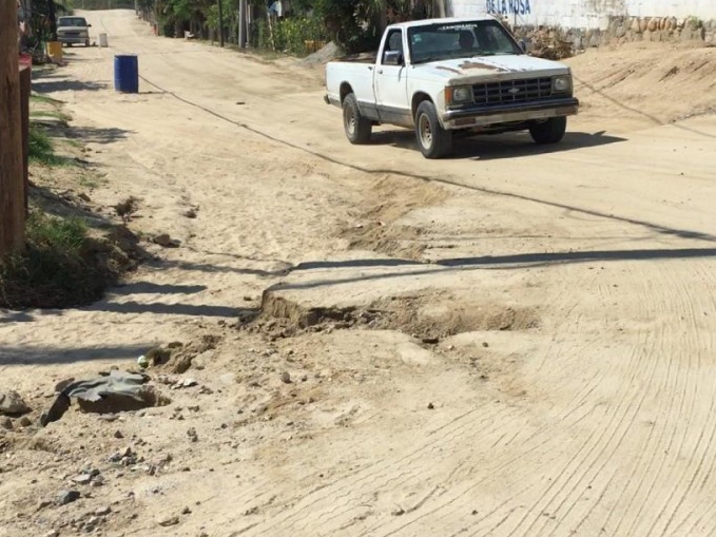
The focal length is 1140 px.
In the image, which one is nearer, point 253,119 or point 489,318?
point 489,318

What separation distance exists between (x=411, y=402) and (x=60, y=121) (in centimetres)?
1542

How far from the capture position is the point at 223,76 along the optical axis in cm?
3417

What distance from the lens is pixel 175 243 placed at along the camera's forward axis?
1107 centimetres

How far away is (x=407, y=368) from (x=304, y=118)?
51.4 ft

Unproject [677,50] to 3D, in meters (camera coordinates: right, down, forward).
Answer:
(6.12, -4.18, 21.75)

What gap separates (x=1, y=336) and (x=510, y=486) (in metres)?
4.53

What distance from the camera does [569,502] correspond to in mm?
4631

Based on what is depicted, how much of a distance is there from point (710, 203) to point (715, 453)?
6.00 metres

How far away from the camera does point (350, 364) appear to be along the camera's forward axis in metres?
6.66

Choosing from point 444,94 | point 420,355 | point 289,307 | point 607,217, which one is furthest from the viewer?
point 444,94

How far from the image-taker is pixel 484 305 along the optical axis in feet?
24.7

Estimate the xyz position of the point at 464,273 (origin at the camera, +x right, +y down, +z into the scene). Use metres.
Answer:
(0.79, 0.04, 8.45)

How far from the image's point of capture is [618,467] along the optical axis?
4914 millimetres

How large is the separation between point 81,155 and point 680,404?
12.0 meters

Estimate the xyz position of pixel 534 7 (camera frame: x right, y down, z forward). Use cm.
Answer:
(448, -662, 2891)

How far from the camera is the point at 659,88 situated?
1996cm

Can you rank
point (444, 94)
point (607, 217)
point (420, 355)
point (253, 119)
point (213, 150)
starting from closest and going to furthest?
point (420, 355) < point (607, 217) < point (444, 94) < point (213, 150) < point (253, 119)

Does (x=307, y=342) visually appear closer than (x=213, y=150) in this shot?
Yes

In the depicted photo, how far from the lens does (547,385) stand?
19.7 ft

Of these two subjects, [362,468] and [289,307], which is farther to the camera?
[289,307]

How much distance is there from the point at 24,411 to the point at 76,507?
63.2 inches

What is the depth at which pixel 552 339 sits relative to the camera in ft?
22.2
